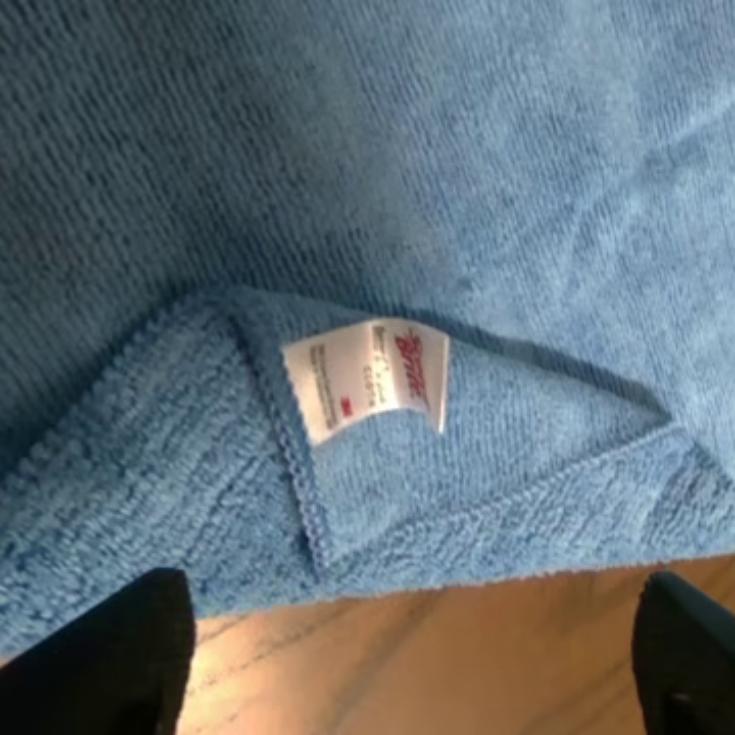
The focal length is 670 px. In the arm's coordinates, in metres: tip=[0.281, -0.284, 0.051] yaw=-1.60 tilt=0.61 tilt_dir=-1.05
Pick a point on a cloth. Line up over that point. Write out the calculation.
Cloth: at (154, 184)
Where the gripper would land: (296, 513)
Gap right in the picture ≈ -0.023 m
Gap up in the picture ≈ 0.062 m
Picture right, in the arm's axes = (cos(yaw), sin(yaw)) = (cos(-1.60), sin(-1.60)) = (-0.029, -1.000)
Picture up, in the arm's axes = (-sin(yaw), cos(yaw)) = (1.000, -0.029)
Move = gap right × picture right + gap up × picture up = -0.023 × (-0.029, -1.000) + 0.062 × (1.000, -0.029) = (0.063, 0.021) m
Target = tip + move = (0.281, -0.284) + (0.063, 0.021) = (0.344, -0.263) m
Length of the move = √(0.063² + 0.021²) = 0.066 m
Lined up already (within 0.02 m)? 0.066 ≥ 0.02, so no
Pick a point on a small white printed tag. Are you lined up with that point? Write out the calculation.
Small white printed tag: at (368, 368)
Where the gripper would land: (296, 513)
Gap right in the picture ≈ 0.014 m
Gap up in the picture ≈ 0.027 m
Picture right, in the arm's axes = (cos(yaw), sin(yaw)) = (cos(-1.60), sin(-1.60)) = (-0.029, -1.000)
Picture up, in the arm's axes = (-sin(yaw), cos(yaw)) = (1.000, -0.029)
Move = gap right × picture right + gap up × picture up = 0.014 × (-0.029, -1.000) + 0.027 × (1.000, -0.029) = (0.027, -0.015) m
Target = tip + move = (0.281, -0.284) + (0.027, -0.015) = (0.308, -0.299) m
Length of the move = √(0.027² + (-0.015)²) = 0.031 m
Lined up (within 0.02 m)? 0.031 ≥ 0.02, so no
